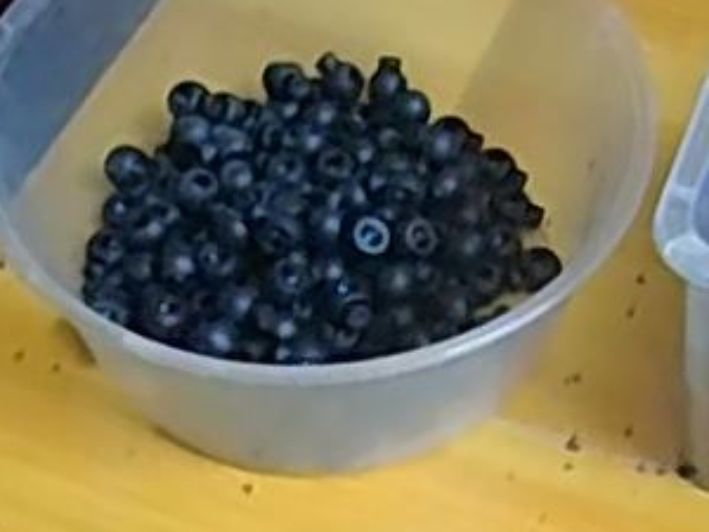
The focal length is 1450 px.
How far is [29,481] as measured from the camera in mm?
522

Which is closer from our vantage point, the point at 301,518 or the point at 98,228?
the point at 301,518

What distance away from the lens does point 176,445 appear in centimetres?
52.6

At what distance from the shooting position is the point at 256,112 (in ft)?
1.94

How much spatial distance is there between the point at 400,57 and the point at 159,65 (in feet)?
0.34

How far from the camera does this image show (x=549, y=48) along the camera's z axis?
577 mm

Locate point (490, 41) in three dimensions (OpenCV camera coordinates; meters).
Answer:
(0.058, -0.095, 0.615)

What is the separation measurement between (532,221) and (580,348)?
0.06 metres

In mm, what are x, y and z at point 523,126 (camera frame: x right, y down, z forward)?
(69, -57, 589)

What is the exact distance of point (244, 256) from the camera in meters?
0.54

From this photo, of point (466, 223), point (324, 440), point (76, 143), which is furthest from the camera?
point (76, 143)

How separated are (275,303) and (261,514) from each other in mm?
77

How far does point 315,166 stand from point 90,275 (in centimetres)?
9.5

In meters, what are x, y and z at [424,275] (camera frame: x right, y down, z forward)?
(0.026, 0.004, 0.542)

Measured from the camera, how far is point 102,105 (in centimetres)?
62.7

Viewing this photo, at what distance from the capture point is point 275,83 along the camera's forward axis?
598mm

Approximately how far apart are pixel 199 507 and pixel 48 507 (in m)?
0.05

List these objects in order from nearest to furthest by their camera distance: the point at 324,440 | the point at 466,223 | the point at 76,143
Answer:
the point at 324,440 → the point at 466,223 → the point at 76,143

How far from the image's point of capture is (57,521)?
0.51 metres

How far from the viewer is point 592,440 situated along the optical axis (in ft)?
1.70

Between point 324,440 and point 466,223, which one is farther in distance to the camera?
point 466,223

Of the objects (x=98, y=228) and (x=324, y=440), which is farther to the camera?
(x=98, y=228)
